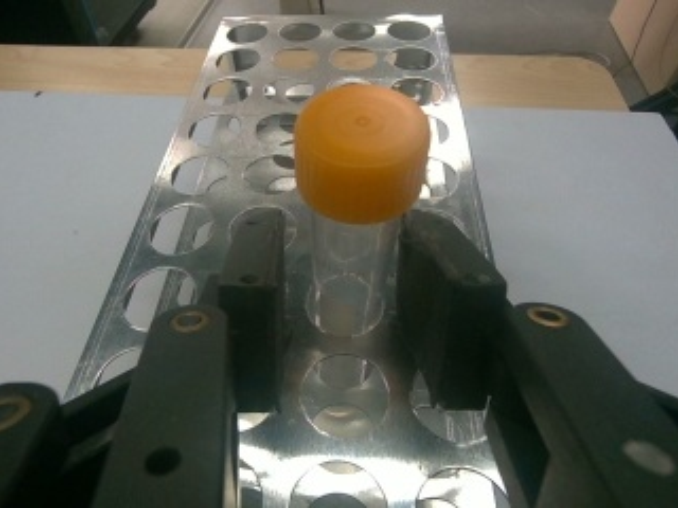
Let me know the depth of the spot at pixel <138, 193>. [cm] roughly 24.2 cm
Find the distance between the spot at pixel <54, 147> and the camera. [cm] roughly 26.6 cm
what depth is the spot at pixel <244, 41> at
[cm] roughly 20.9 cm
Quick one: depth of the spot at pixel <179, 34> in cm? roughly 175.0 cm
How far away does the spot at pixel <265, 276> sit from the point where this was shot in cm? roughly 7.4 cm
Which is farther away in this picture, the spot at pixel <395, 85> or the spot at pixel <613, 142>? the spot at pixel <613, 142>
